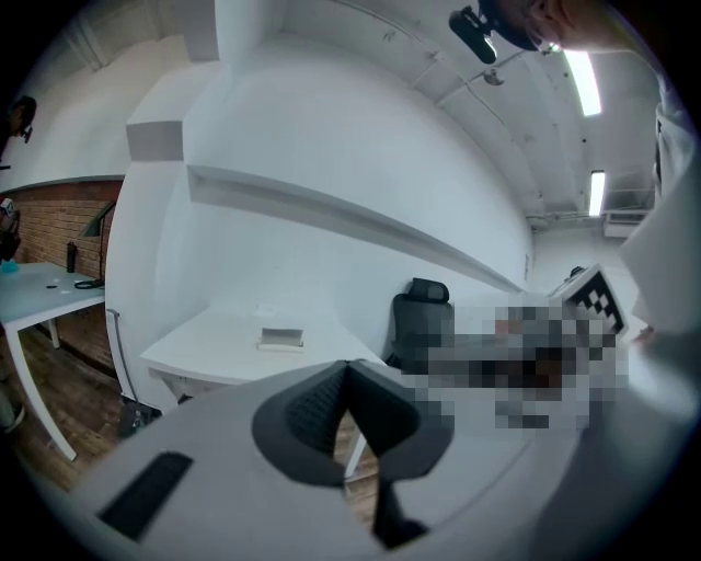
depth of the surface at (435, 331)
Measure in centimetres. 118.5 centimetres.
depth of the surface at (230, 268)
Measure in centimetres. 80.0 centimetres.
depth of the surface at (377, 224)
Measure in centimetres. 112.8 centimetres.
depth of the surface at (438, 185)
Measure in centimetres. 116.7 centimetres.
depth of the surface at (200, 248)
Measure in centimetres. 72.3 centimetres.
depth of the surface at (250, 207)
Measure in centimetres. 81.0 centimetres.
